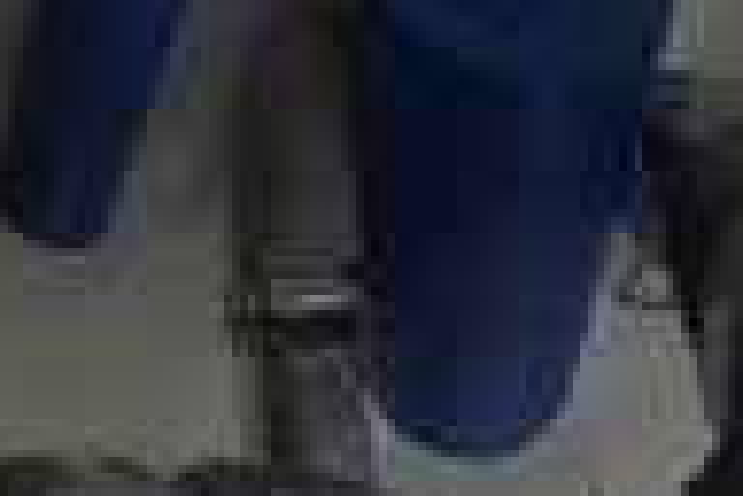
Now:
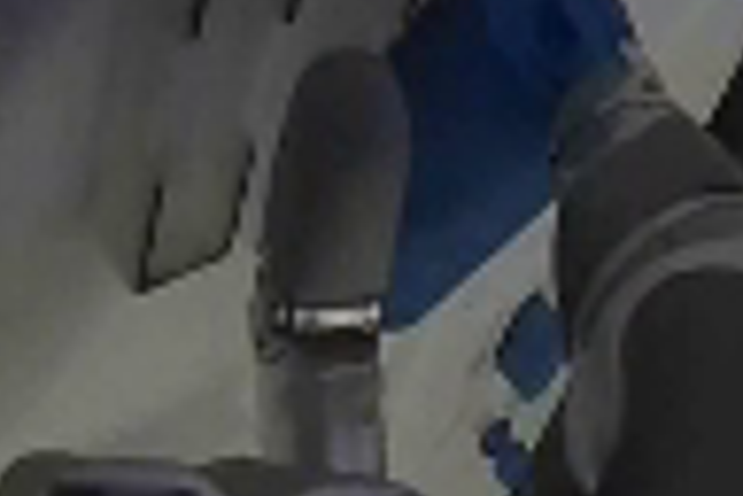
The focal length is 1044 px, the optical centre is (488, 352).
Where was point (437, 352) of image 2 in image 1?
out of view
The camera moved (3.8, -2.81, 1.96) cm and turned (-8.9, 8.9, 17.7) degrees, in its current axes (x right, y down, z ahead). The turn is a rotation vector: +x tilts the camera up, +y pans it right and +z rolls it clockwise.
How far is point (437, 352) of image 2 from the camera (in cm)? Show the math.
Match in image 1: out of view, so can't triangulate
Depth ≈ 28.7 cm
